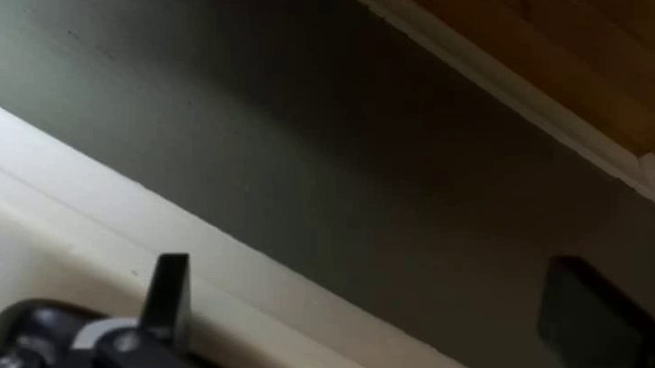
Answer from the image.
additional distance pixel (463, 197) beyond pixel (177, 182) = 24.6 centimeters
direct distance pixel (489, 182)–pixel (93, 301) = 49.9 centimeters
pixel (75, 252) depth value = 15.7 centimeters
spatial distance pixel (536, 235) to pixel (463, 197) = 9.0 centimeters
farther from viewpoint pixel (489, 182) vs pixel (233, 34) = pixel (489, 182)
